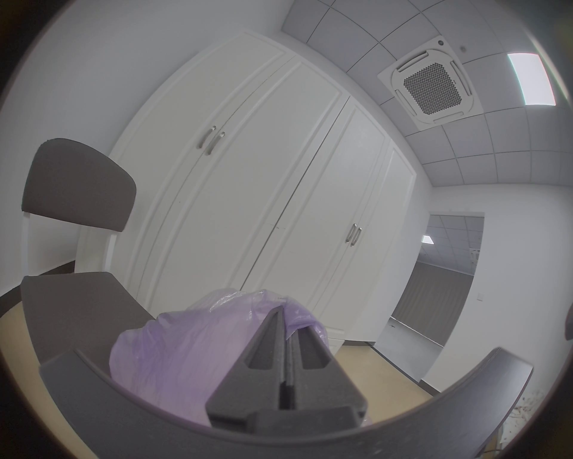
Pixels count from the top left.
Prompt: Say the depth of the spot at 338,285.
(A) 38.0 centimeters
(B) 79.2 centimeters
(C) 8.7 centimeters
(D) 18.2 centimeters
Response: (B) 79.2 centimeters

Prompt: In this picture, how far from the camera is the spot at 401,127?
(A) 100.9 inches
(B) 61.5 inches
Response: (B) 61.5 inches

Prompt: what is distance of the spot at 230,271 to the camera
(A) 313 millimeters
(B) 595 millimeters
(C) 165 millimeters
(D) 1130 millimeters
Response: (B) 595 millimeters

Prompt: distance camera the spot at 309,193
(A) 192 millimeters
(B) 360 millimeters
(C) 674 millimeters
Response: (C) 674 millimeters

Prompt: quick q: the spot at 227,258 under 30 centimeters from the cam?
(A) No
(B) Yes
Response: (A) No

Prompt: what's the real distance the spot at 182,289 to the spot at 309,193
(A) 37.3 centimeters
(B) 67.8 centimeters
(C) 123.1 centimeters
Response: (B) 67.8 centimeters

